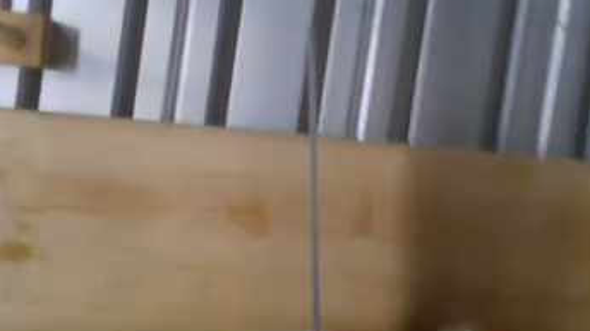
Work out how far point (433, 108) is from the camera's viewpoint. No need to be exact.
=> It's about 13 inches away.
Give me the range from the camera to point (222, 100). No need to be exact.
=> About 13 inches from the camera.
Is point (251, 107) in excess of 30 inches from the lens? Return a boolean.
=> False
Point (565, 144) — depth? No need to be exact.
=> I'd estimate 13 inches.
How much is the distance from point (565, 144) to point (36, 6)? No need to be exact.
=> 9 inches
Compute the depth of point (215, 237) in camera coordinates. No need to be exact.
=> It's about 13 inches away.
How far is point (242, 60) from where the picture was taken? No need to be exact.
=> 13 inches or so.
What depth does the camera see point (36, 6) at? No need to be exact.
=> It's 13 inches away.
